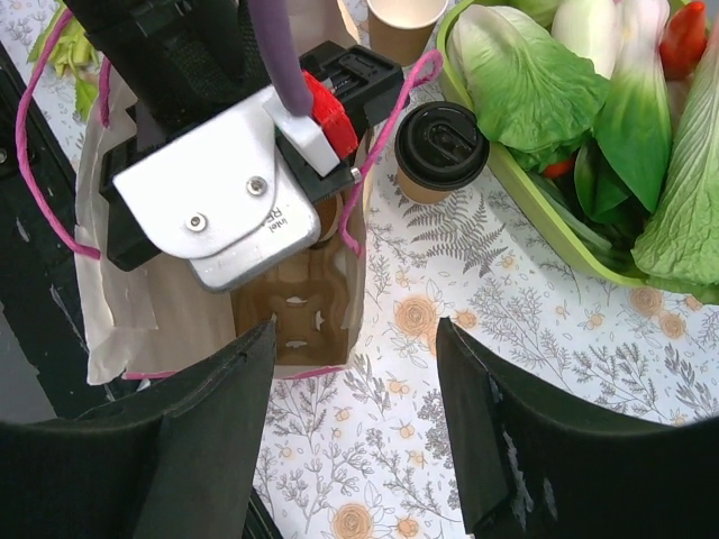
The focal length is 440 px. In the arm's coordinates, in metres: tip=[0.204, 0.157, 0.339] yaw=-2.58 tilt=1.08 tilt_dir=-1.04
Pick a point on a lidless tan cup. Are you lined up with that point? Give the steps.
Lidless tan cup: pixel (402, 17)
Going straight down, the gripper lands at: (344, 356)
Offset right in the image ≈ 0.055 m
Offset up in the image ≈ 0.340 m
Image right, in the arm's axes = (cos(yaw), sin(yaw)) = (cos(-2.58), sin(-2.58)) = (-0.846, -0.533)
Image up, in the arm's axes = (-sin(yaw), cos(yaw)) = (0.533, -0.846)
Move = offset right · image right + offset up · image up = 0.055 · (-0.846, -0.533) + 0.340 · (0.533, -0.846) = (0.135, -0.317) m
New position = tip + move = (0.204, 0.157) + (0.135, -0.317) = (0.339, -0.160) m
Distance to move = √(0.135² + (-0.317)²) = 0.345 m
Lined up (within 0.02 m)? 0.345 ≥ 0.02, so no
